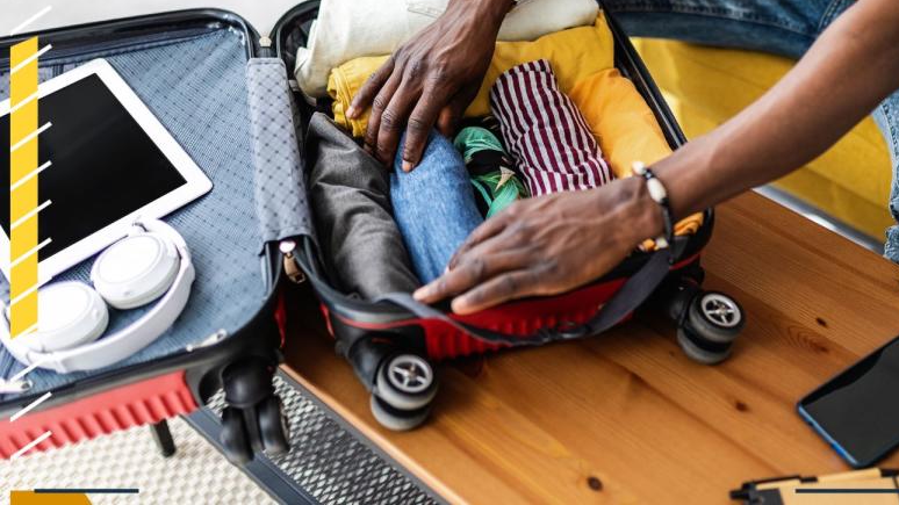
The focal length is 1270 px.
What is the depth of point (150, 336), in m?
1.036
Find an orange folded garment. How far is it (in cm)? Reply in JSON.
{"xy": [625, 128], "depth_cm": 119.9}
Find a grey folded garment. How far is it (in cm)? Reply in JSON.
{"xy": [354, 214], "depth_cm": 111.8}
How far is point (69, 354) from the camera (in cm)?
100.5
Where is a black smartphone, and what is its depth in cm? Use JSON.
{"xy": [889, 396], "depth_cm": 108.3}
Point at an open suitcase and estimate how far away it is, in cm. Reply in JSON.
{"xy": [539, 320], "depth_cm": 108.6}
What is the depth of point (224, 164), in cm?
117.8
